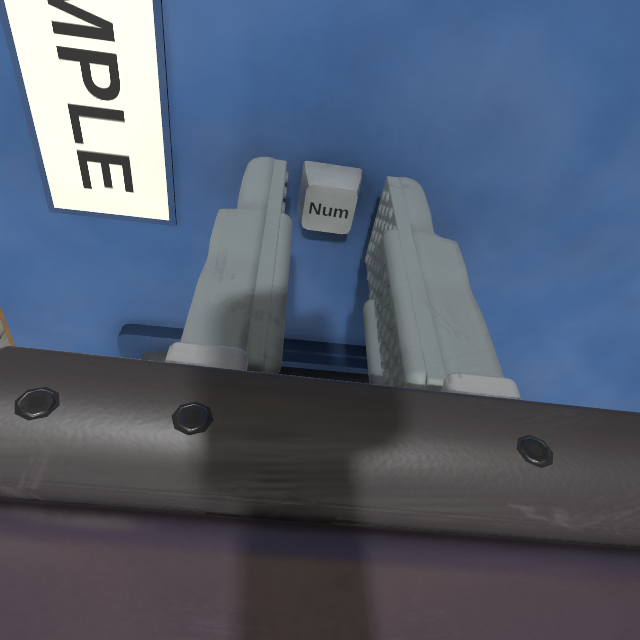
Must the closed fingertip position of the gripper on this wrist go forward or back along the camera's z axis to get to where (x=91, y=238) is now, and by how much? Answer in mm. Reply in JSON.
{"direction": "forward", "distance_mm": 24}

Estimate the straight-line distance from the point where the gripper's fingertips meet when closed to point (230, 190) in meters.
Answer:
0.03

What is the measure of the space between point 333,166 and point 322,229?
19 mm

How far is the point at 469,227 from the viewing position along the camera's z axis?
0.17 metres

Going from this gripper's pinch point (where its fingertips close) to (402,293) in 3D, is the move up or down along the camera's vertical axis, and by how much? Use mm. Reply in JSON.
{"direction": "down", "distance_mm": 26}

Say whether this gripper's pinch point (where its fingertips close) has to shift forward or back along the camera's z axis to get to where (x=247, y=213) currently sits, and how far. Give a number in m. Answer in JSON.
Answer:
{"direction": "back", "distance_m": 0.035}

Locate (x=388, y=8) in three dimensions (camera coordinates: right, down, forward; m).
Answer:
(0.017, -0.077, 0.128)

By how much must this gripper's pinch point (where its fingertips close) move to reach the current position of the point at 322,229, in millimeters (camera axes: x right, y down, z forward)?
(-2, 4, 7)

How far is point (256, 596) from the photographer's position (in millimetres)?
48

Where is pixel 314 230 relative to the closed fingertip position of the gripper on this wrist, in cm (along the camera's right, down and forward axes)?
(-0.4, 0.4, 0.8)

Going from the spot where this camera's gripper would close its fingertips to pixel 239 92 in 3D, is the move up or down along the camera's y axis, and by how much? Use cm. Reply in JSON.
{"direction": "up", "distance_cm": 3.1}

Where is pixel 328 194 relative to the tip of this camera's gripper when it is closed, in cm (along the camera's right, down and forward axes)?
(0.0, -0.5, -0.1)

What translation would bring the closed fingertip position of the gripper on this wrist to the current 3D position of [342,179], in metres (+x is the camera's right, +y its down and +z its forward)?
(0.004, -0.010, 0.001)

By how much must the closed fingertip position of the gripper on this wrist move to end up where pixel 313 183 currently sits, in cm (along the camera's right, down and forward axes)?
(-0.4, -0.8, -0.2)

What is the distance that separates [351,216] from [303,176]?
1.8 cm

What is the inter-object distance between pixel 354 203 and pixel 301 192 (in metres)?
0.02

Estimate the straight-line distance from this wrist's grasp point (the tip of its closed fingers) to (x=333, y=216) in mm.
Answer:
4

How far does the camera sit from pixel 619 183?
6.27 inches

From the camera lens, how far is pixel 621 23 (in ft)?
0.43

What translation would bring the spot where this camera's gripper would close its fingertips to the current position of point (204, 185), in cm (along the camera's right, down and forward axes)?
(-3.8, -1.0, 1.0)
